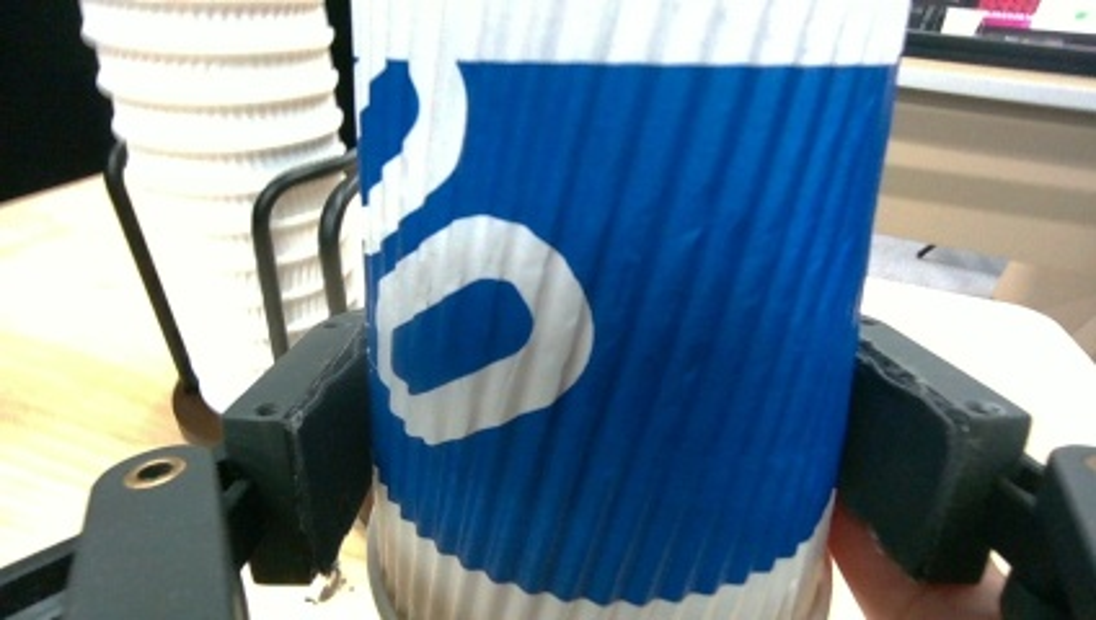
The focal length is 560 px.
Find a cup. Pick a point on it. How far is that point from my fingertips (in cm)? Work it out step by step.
Where the fingertips would meet: pixel (590, 352), depth ≈ 11.2 cm
Cup: pixel (621, 321), depth ≈ 5.3 cm
Ahead = object depth - fingertip depth = 5.3 - 11.2 = -5.9 cm
Right of the fingertips ≈ -0.2 cm
Down from the fingertips ≈ -0.7 cm
Straight-line distance = √(ahead² + right² + down²) = √((-5.9)² + (-0.2)² + (-0.7)²) = 5.9 cm
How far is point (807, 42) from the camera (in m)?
0.046
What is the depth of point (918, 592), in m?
0.071
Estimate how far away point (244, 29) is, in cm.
17.5
